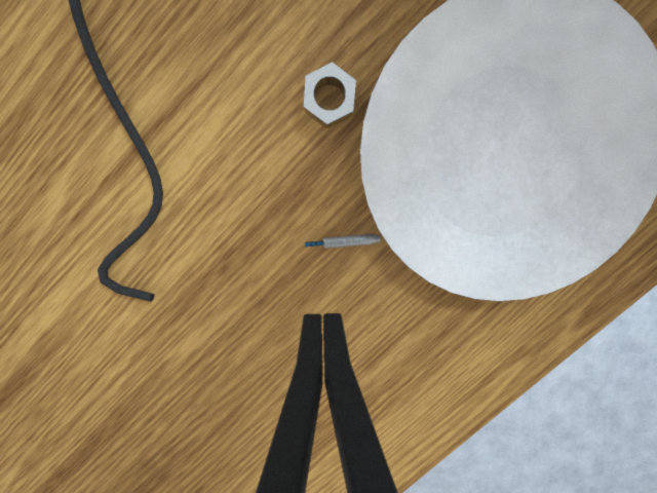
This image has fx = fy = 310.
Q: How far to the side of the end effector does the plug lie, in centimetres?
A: 1.9 centimetres to the right.
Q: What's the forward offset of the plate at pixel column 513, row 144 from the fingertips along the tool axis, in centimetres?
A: 11.5 centimetres.
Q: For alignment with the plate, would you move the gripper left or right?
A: Right.
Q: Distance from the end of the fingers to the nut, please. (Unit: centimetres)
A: 15.5 centimetres.
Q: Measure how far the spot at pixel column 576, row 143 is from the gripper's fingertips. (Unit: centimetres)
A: 21.9 centimetres.
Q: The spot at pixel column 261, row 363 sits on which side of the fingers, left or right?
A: Left.
